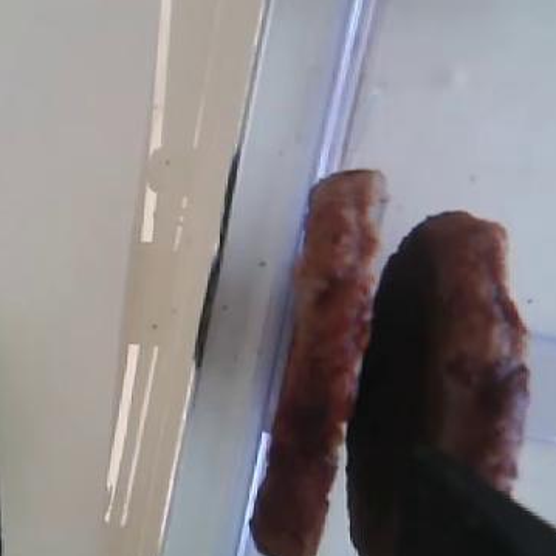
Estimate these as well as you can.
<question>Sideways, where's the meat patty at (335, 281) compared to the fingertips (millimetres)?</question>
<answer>25 mm to the right</answer>
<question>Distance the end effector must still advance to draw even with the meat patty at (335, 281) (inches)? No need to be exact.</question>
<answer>1 in</answer>
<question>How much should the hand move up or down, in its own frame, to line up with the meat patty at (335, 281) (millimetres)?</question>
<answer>29 mm up</answer>
